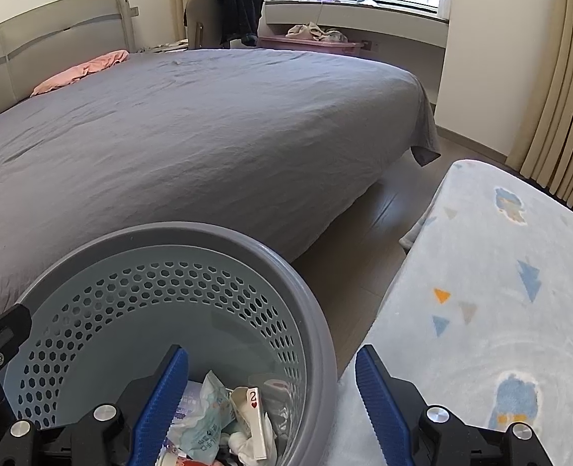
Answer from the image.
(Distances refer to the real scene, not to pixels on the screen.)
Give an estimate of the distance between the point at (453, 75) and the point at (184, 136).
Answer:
175.3cm.
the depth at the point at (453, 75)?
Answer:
146.3cm.
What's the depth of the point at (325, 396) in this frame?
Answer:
14.3cm.
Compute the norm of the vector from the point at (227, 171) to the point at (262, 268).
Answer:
20.4cm.
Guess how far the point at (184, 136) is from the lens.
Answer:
39.4cm.
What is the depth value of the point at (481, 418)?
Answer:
14.5cm.
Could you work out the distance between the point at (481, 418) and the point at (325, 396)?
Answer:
11.3cm.
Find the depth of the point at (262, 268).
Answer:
22.5cm.
